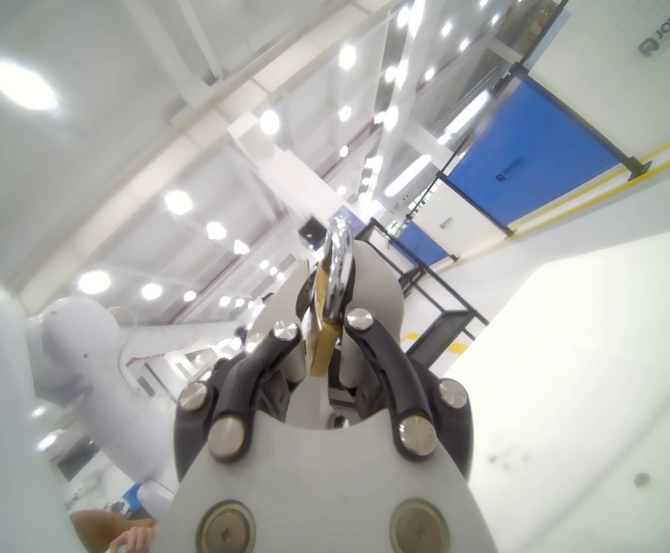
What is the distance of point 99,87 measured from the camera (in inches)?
66.30

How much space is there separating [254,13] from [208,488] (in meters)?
3.012

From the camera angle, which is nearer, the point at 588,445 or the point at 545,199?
the point at 588,445

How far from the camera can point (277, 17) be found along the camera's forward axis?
2.168 m

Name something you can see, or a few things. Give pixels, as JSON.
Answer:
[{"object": "mirror-bright chromed shackle", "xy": [340, 252]}, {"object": "lock", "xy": [319, 340]}]

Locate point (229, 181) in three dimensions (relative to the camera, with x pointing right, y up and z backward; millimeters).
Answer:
(-1296, 1081, -3247)

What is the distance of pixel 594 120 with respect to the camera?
1.566m

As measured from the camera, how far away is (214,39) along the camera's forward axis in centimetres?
197.6

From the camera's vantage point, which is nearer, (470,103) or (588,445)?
(588,445)

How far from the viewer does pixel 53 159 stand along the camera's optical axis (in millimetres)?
1777

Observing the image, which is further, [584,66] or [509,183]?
[509,183]

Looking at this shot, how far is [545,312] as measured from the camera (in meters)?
0.441

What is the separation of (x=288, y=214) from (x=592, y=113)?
4.143m

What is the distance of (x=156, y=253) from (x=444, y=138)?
17.268ft

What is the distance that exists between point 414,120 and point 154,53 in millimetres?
4082

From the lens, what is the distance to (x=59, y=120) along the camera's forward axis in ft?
5.392

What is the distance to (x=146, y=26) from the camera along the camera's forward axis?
5.252 ft

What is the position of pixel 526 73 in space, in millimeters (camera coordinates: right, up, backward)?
(1405, 1360, -1664)
